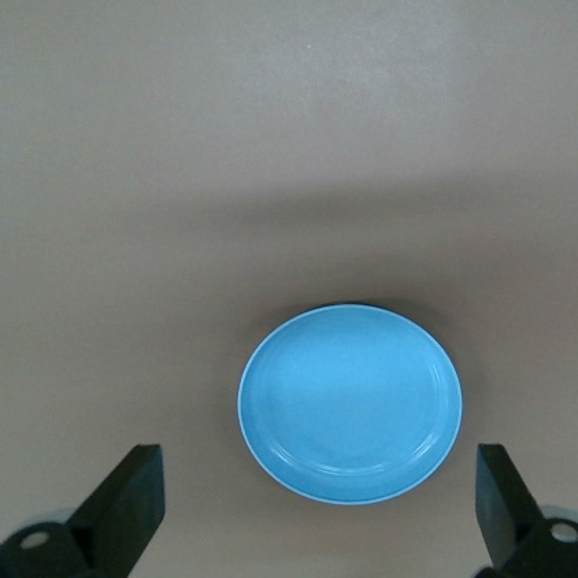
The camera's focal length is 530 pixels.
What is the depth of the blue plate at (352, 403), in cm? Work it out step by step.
Actual size ≈ 19.6 cm
Opposite edges: (239, 404), (460, 404)
Size in the image = 460 - 239 = 221 px
Depth = focal length × actual size / size in the image = 530 × 19.6 / 221 = 47.0 cm
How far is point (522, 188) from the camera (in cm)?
44.6
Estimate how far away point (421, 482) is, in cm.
48.2
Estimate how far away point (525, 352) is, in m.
0.48
